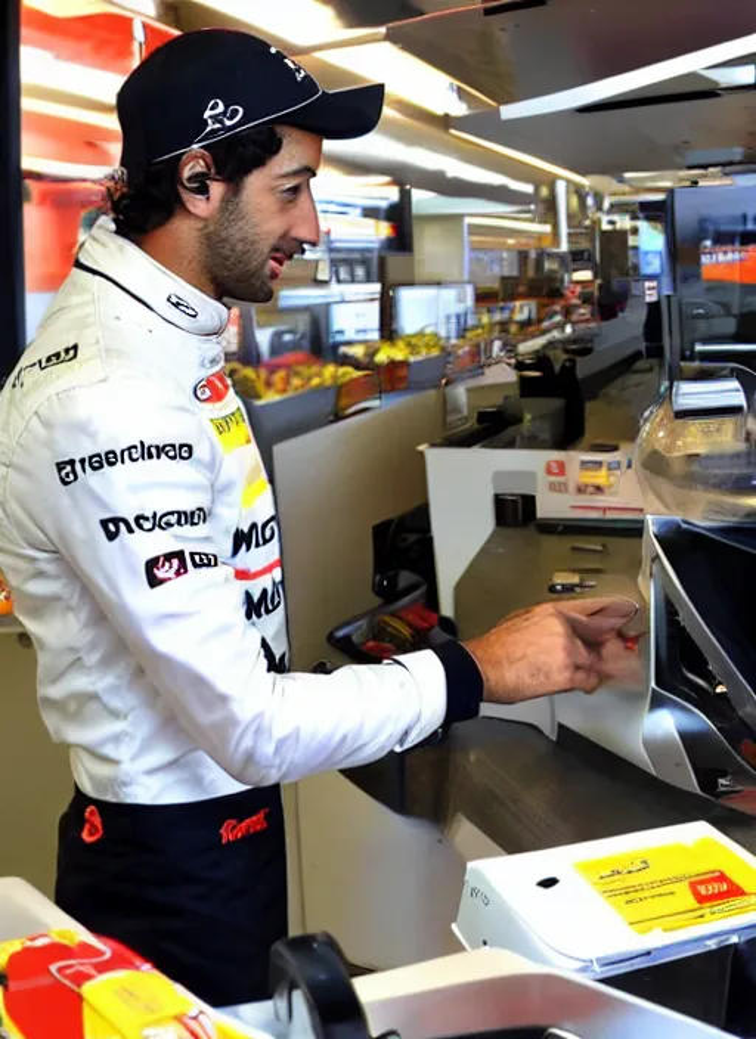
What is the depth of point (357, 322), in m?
3.588
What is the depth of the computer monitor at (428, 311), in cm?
405.5
